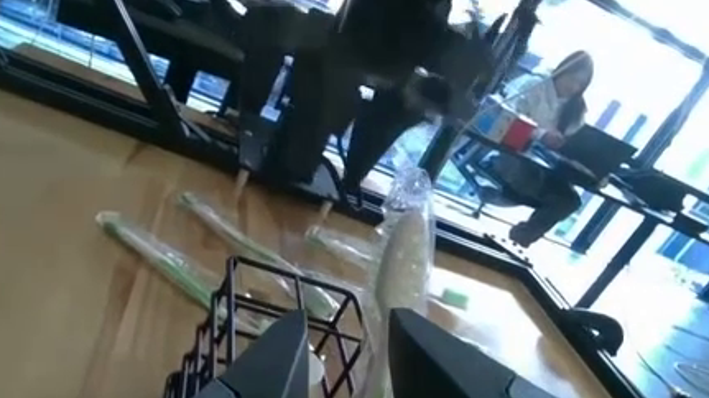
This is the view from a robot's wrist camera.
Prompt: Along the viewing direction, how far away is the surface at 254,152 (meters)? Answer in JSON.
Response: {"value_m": 0.650}

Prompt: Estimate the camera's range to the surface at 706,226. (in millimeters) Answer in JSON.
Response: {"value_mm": 2767}

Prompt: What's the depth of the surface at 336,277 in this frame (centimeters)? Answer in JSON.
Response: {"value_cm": 51.8}

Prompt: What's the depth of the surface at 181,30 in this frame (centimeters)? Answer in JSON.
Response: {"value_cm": 86.8}

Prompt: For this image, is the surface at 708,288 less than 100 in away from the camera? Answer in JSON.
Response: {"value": false}

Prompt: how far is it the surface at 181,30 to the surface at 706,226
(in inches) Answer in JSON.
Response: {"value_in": 110.1}

